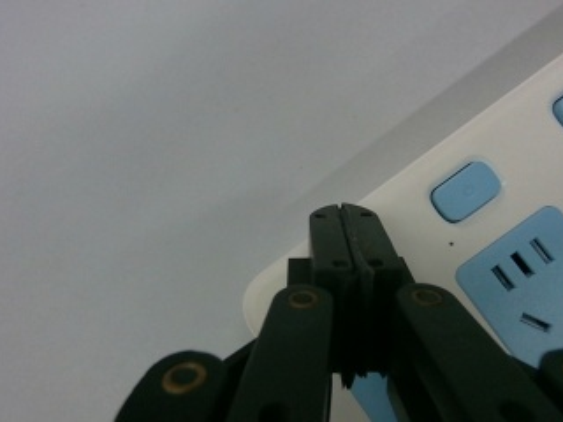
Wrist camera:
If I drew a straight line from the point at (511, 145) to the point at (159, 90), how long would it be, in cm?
~13.1 cm
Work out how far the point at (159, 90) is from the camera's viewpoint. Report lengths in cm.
~15.9 cm
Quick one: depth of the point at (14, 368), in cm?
~16.2 cm
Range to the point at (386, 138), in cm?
~14.0 cm
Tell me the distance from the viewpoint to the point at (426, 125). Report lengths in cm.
~13.7 cm
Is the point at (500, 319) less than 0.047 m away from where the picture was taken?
No
